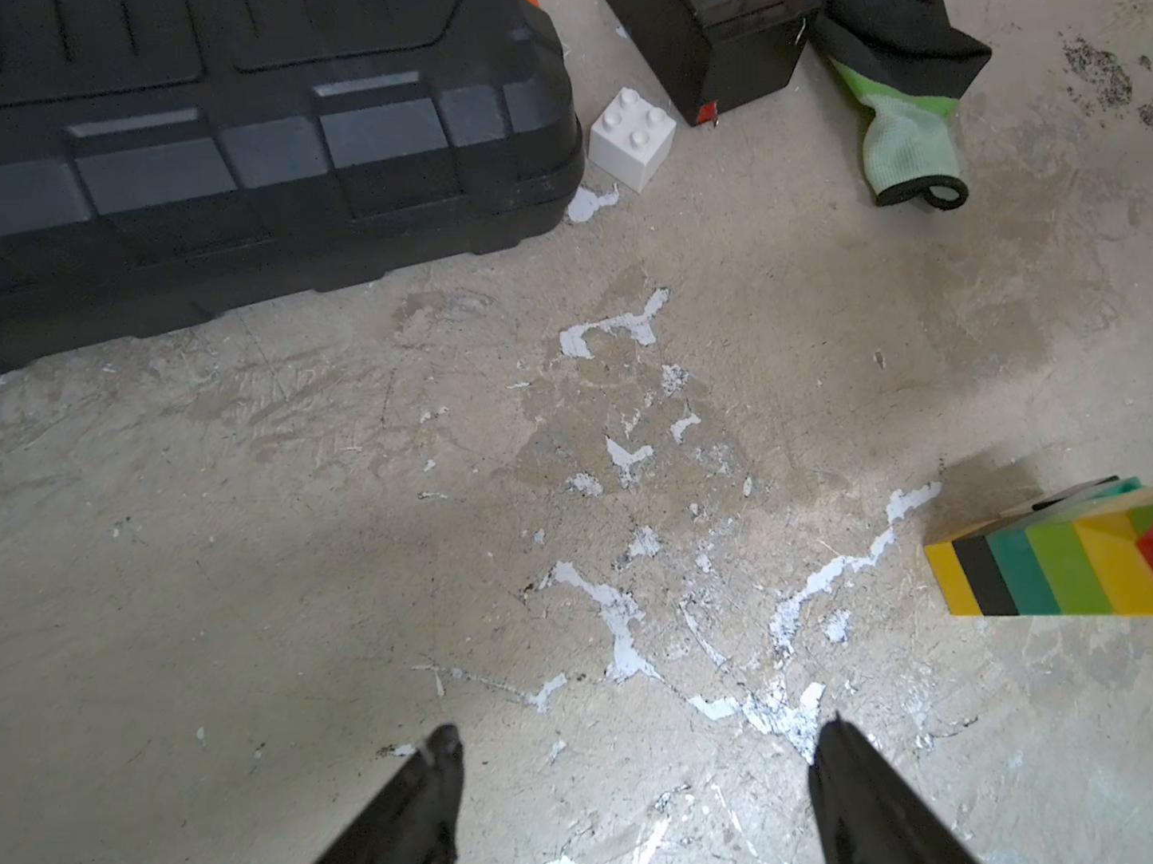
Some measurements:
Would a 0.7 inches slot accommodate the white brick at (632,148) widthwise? No
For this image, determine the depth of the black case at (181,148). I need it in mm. Estimated at 160 millimetres.
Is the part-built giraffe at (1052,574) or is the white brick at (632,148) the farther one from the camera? The white brick is more distant.
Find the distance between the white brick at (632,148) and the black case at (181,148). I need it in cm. Estimated: 17.4 centimetres.
